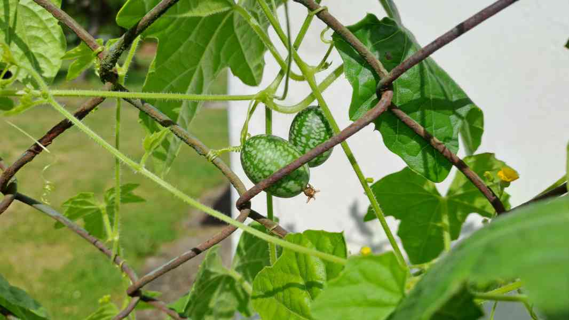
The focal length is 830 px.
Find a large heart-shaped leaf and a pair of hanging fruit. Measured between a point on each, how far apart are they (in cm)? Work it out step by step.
Large heart-shaped leaf: pixel (409, 97), depth ≈ 25.1 cm
Pair of hanging fruit: pixel (286, 152), depth ≈ 24.9 cm
Difference across the image ≈ 4.1 cm
Depth difference = 25.1 - 24.9 = 0.2 cm
Total distance = √(difference across the image² + depth difference²) = √(4.1² + 0.2²) = 4.1 cm
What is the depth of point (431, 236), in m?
0.323
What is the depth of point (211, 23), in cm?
27.6
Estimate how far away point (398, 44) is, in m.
0.249
